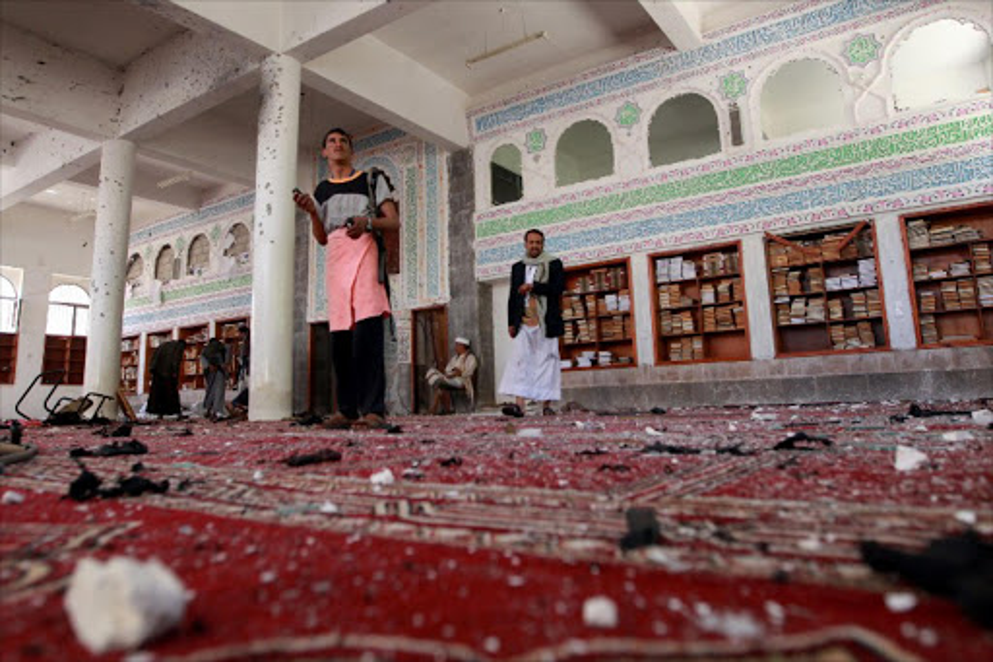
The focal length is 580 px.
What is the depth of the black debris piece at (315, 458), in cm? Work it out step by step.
Opposite edges: (282, 461), (341, 453)
Actual size: about 18.7 cm
Size in pixels = sqrt((341 - 282)^2 + (461 - 453)^2) = 60 px
Distance = focal length * actual size / size in pixels = 580 * 18.7 / 60 = 180.8 cm
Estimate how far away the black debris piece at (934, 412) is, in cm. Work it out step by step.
Opposite edges: (908, 407), (968, 415)
Actual size: about 35.1 cm
Size in pixels = sqrt((968 - 908)^2 + (415 - 407)^2) = 61 px
Distance = focal length * actual size / size in pixels = 580 * 35.1 / 61 = 333.7 cm
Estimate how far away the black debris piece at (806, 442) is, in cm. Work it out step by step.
Opposite edges: (773, 446), (833, 442)
Actual size: about 20.1 cm
Size in pixels = sqrt((833 - 773)^2 + (446 - 442)^2) = 60 px
Distance = focal length * actual size / size in pixels = 580 * 20.1 / 60 = 194.3 cm
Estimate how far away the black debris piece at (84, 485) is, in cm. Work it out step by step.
Opposite edges: (90, 470), (74, 501)
Actual size: about 7.6 cm
Size in pixels = sqrt((90 - 74)^2 + (501 - 470)^2) = 35 px
Distance = focal length * actual size / size in pixels = 580 * 7.6 / 35 = 125.9 cm
